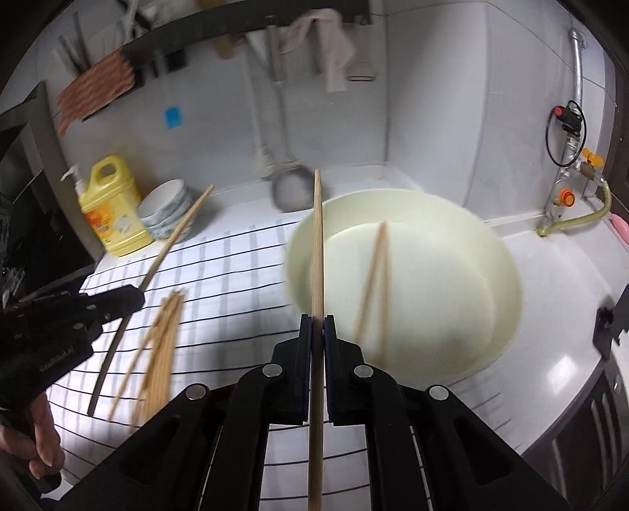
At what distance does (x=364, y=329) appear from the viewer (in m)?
0.26

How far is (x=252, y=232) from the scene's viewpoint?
1.334ft

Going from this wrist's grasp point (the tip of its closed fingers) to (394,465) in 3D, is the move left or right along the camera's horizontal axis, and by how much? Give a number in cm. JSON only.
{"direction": "right", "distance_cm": 1.7}

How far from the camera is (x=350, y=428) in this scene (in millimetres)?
203

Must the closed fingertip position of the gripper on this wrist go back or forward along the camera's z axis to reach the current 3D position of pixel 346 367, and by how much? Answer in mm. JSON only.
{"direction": "back", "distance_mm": 46}

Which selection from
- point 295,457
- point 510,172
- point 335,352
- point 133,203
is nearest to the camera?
point 335,352

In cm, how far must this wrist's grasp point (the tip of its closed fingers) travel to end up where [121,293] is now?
14.3

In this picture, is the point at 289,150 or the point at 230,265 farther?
the point at 289,150

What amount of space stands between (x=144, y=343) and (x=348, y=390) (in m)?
0.35

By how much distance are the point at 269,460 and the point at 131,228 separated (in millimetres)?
494

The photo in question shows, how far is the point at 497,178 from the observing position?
0.29m

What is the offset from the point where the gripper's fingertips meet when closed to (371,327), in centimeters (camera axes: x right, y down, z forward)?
(6.1, 3.0, 13.0)

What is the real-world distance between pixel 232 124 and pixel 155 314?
1.231 feet

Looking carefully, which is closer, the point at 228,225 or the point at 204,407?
the point at 204,407

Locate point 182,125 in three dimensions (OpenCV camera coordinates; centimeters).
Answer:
(-26.4, -28.1, 36.4)

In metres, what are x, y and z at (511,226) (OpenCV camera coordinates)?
(0.391, -0.083, 0.361)

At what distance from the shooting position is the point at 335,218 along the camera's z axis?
1.166ft

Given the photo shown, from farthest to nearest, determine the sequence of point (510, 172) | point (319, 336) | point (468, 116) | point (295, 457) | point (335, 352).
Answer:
point (510, 172), point (468, 116), point (295, 457), point (319, 336), point (335, 352)

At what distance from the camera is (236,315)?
31.2 cm

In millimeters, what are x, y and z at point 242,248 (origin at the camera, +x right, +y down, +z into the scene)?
(-124, -33, 394)

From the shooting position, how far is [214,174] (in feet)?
1.51

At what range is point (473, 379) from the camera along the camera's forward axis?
0.22 m

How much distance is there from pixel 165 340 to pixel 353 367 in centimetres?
31.0

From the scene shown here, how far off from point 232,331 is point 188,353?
0.232 ft

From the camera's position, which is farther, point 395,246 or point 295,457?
point 395,246

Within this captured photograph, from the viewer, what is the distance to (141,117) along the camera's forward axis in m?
0.32

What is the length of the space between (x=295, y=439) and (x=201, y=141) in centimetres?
51.8
